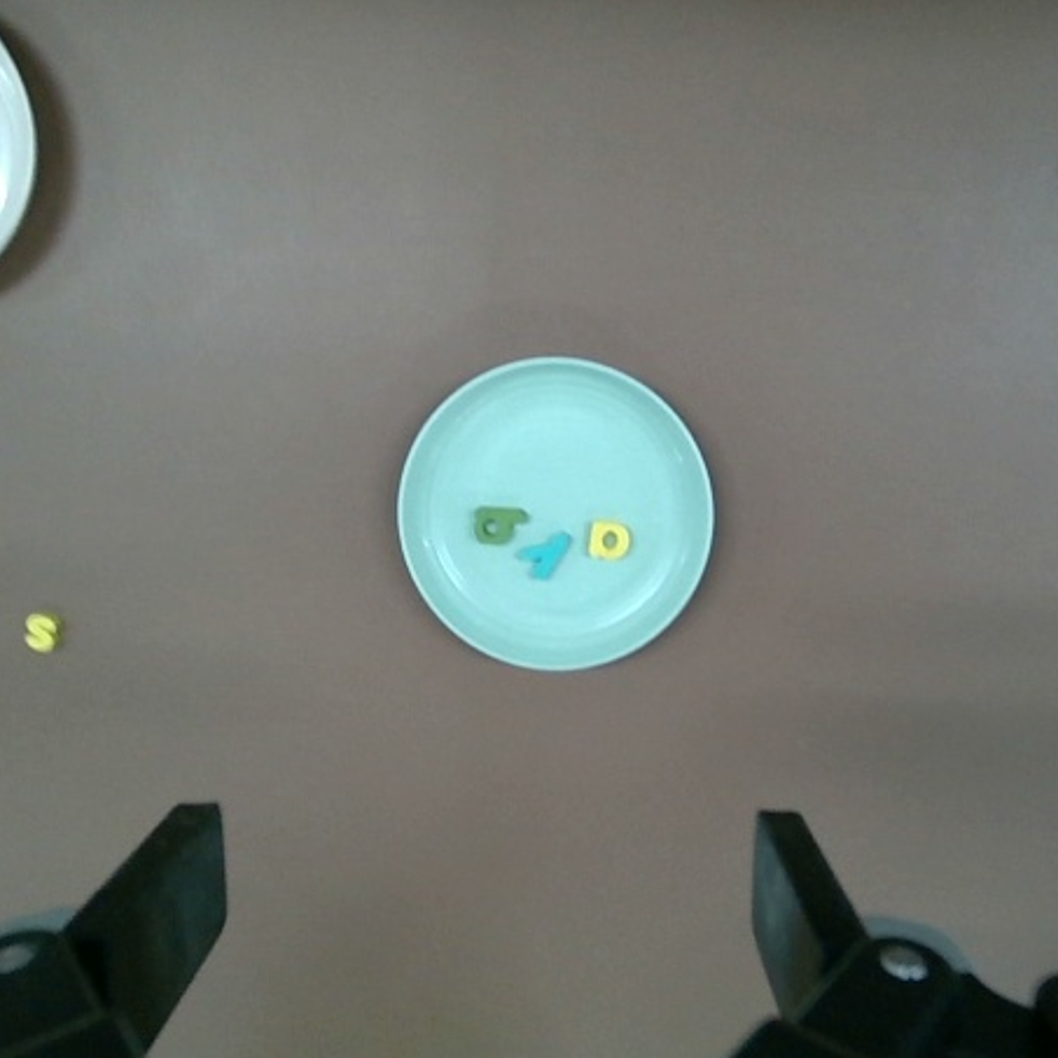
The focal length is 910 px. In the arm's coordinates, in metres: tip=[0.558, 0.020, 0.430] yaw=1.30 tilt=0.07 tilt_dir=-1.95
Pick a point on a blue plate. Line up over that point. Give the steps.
Blue plate: at (554, 479)
Where the gripper would land: (583, 521)
Offset right in the picture ~ -0.019 m
Offset up in the picture ~ 0.028 m
Picture right, in the arm's axes = (cos(yaw), sin(yaw)) = (cos(1.30), sin(1.30)) = (0.267, 0.964)
Picture up, in the arm's axes = (-sin(yaw), cos(yaw)) = (-0.964, 0.267)
Move = offset right * picture right + offset up * picture up = -0.019 * (0.267, 0.964) + 0.028 * (-0.964, 0.267) = (-0.032, -0.011) m
New position = tip + move = (0.558, 0.020) + (-0.032, -0.011) = (0.526, 0.009) m
Length of the move = sqrt((-0.032)**2 + (-0.011)**2) = 0.034 m
Lined up before moving (within 0.02 m)? 0.034 >= 0.02, so no
